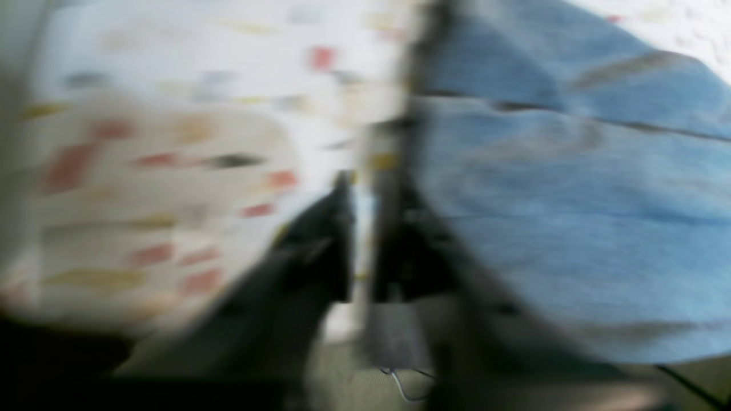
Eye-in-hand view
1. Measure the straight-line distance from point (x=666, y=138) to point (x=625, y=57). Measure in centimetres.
Just about 5.3 centimetres.
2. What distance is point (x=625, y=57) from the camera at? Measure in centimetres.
Roughly 17.7 centimetres.
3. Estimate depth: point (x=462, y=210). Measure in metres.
Depth: 0.165 metres.
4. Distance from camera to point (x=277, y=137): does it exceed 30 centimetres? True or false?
False
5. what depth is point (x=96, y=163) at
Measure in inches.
Around 5.0 inches.
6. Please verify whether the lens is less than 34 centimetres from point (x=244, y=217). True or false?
True
